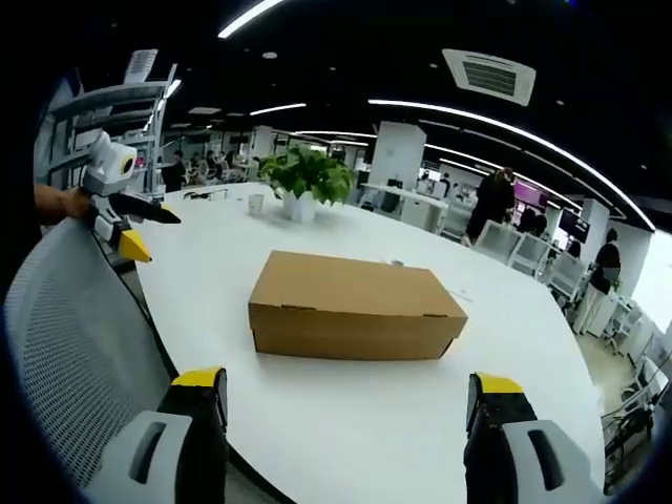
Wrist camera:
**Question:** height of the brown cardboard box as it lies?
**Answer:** ~9.2 cm

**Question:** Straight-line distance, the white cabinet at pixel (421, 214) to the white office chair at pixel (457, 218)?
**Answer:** ~53.8 cm

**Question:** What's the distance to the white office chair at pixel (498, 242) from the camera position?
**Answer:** ~174.7 cm

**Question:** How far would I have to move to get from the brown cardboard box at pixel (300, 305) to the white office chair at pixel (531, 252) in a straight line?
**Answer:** ~271.7 cm

